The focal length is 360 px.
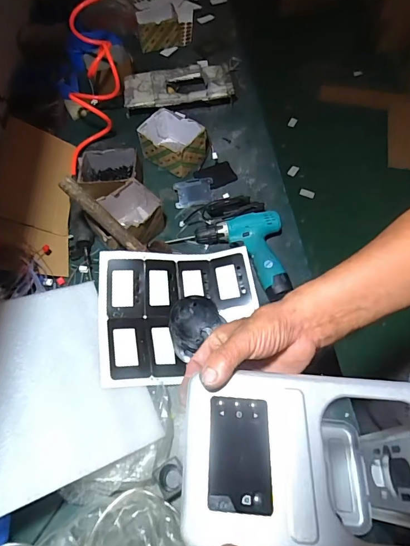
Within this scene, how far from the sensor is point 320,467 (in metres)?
0.344

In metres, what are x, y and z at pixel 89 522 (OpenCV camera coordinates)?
(-0.176, 0.369, 0.598)

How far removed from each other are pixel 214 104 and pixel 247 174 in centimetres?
27.2

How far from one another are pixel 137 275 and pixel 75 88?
25.84 inches

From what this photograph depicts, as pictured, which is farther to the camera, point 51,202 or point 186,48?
point 186,48

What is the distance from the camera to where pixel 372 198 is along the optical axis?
182.7 cm

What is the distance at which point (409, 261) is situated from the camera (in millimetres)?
392

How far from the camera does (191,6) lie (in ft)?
4.144

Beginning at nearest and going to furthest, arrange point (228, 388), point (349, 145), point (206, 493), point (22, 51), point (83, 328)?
point (206, 493) → point (228, 388) → point (83, 328) → point (22, 51) → point (349, 145)

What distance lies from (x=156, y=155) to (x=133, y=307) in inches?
15.75

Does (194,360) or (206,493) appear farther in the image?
(194,360)

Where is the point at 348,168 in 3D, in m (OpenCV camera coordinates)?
(0.762, -0.569, 1.922)

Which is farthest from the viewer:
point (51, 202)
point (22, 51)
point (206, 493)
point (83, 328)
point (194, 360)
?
point (22, 51)

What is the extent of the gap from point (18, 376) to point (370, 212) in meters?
1.674

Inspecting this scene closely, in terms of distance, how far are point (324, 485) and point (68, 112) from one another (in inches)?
41.47

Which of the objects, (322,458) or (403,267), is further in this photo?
(403,267)

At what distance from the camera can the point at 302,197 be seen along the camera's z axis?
5.679 ft

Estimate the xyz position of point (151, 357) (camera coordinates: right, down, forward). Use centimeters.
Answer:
(-9.8, 14.7, 68.1)

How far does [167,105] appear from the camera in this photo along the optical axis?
0.957 meters

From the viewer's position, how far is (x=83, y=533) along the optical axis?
58.7 cm

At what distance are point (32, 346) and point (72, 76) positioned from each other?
0.826 m

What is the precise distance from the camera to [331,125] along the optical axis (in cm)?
200.7

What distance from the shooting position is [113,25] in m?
1.107
